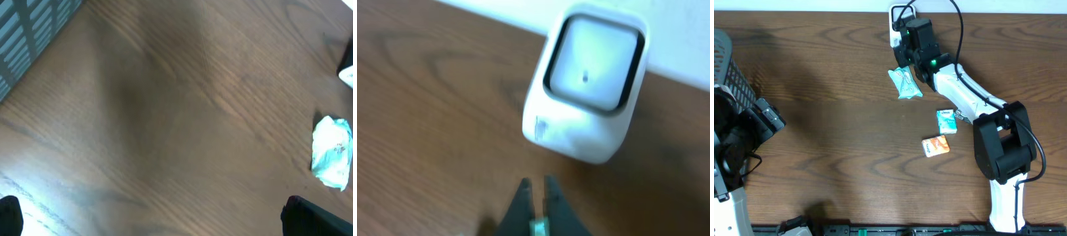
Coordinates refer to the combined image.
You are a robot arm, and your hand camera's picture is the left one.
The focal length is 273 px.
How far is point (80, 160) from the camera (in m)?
0.366
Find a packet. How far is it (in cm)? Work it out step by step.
Location: (332, 153)
Edges: (327, 185), (335, 119)
Size in pixels = √((335 − 327)² + (185 − 119)²) = 66 px
Physical size ≈ 11.8 cm
Distance from the camera = focal length × physical size / size in pixels = 273 × 11.8 / 66 = 48.8 cm
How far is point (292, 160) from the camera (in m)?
0.454
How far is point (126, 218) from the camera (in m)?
0.373
